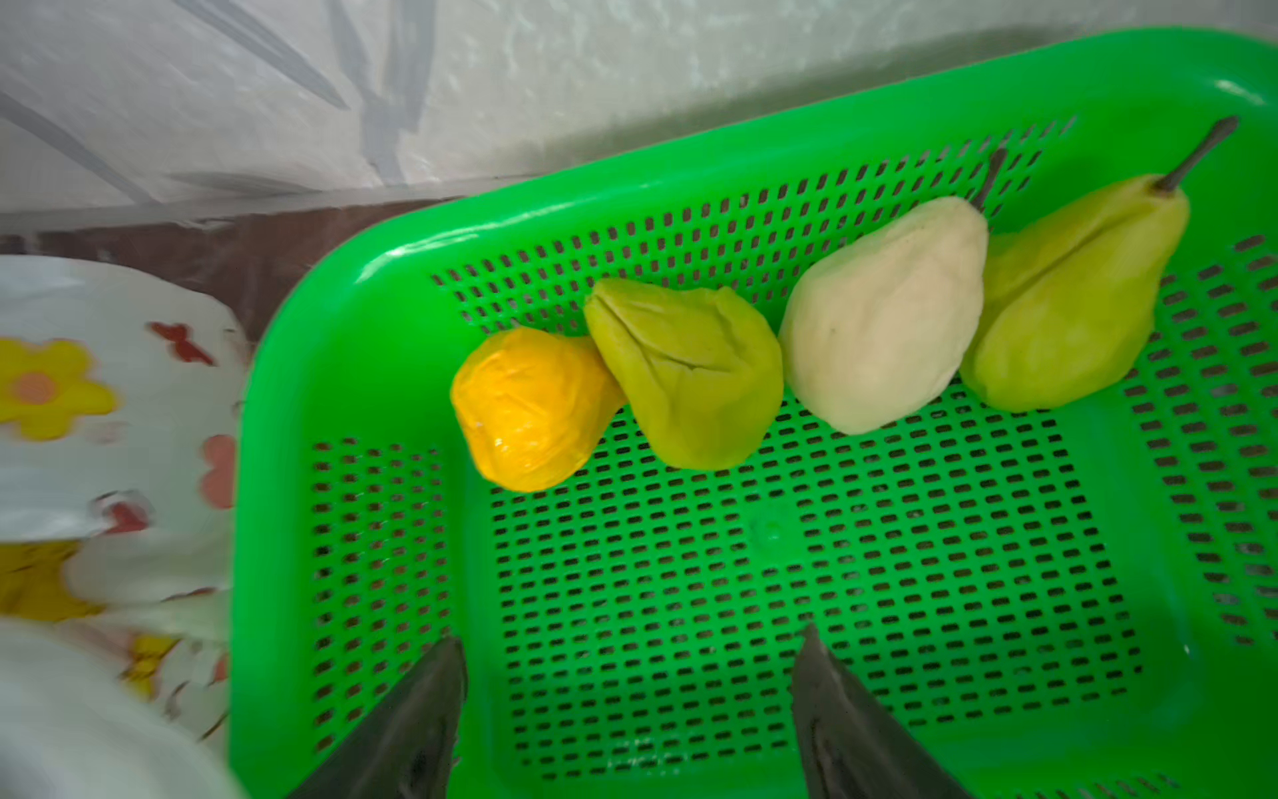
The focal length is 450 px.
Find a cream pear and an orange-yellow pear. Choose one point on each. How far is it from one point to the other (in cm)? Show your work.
Cream pear: pixel (885, 324), depth: about 16.1 cm
Orange-yellow pear: pixel (532, 407), depth: about 17.4 cm
Offset across the image: about 13.2 cm
Depth offset = 17.4 - 16.1 = 1.3 cm
Distance = sqrt(offset across the image^2 + depth offset^2) = sqrt(13.2^2 + 1.3^2) = 13.3 cm
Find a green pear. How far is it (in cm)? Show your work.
Pixel: (691, 374)
Edge pixels: (656, 285), (748, 458)
Size in the image = sqrt((748 - 656)^2 + (458 - 285)^2) = 196 px
Physical size: about 7.6 cm
Depth = focal length * physical size / size in the image = 450 * 7.6 / 196 = 17.4 cm
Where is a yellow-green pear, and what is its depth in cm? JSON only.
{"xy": [1072, 298], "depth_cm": 16.2}
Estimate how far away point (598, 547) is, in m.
0.223
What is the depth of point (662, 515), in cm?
22.7
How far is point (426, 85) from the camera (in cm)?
25.0
